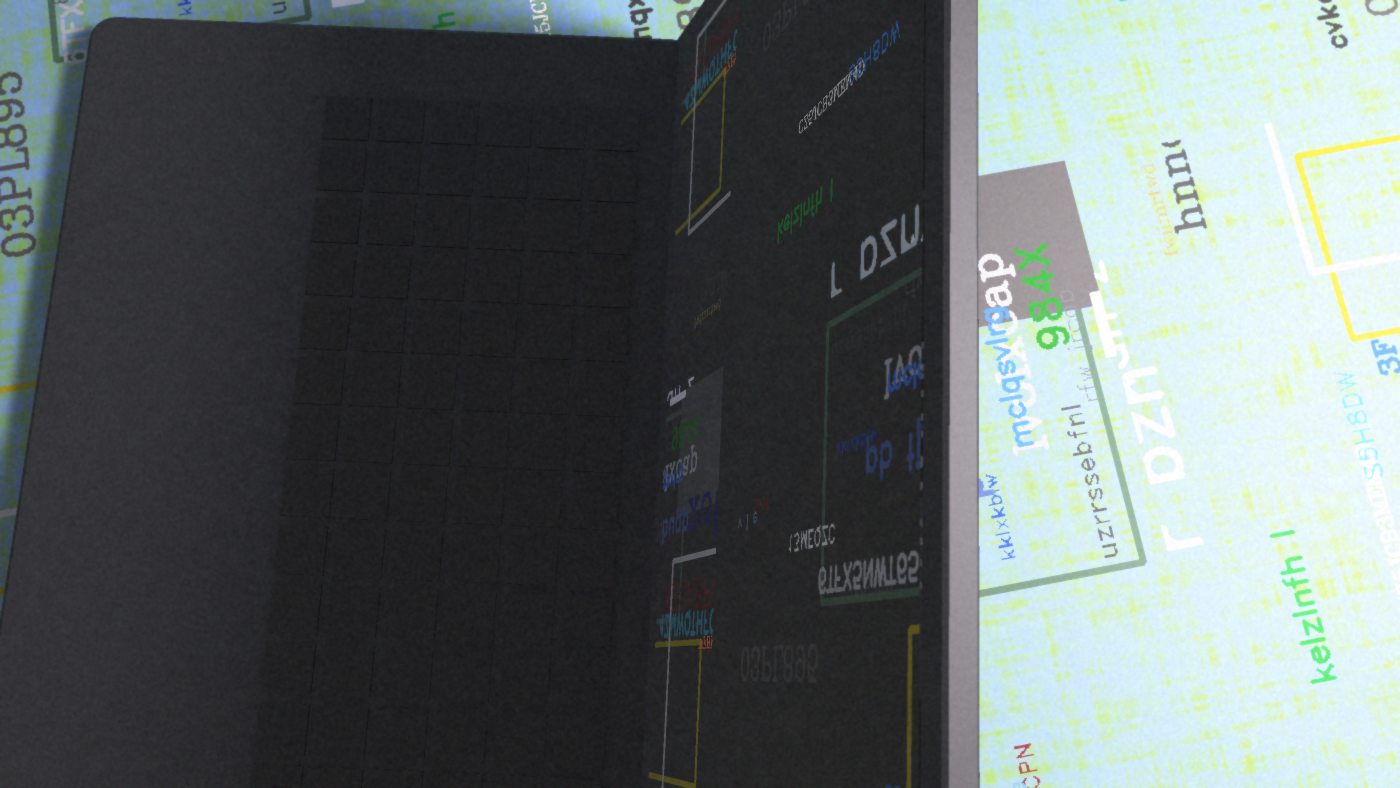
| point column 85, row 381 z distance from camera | 451 mm |
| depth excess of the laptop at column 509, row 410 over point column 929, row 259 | 175 mm |
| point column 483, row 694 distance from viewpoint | 428 mm |
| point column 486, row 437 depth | 446 mm |
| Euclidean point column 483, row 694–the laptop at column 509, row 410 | 93 mm |
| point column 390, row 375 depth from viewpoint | 450 mm |
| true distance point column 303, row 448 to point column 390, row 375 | 37 mm |
